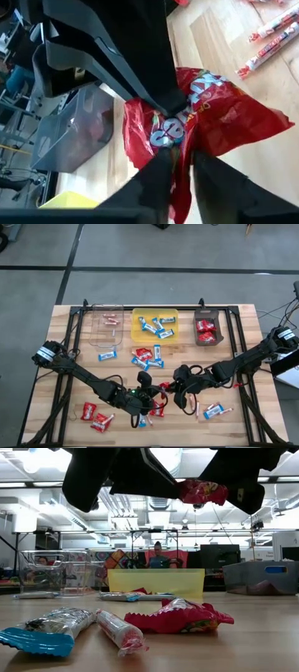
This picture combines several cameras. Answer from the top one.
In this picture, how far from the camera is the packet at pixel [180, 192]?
Around 95 mm
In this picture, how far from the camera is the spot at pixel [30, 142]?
Around 4177 mm
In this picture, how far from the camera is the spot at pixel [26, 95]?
Around 4622 mm
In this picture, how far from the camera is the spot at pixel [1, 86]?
Around 4132 mm
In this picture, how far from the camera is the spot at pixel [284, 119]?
Around 111 mm
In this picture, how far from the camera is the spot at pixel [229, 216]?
Around 62 mm
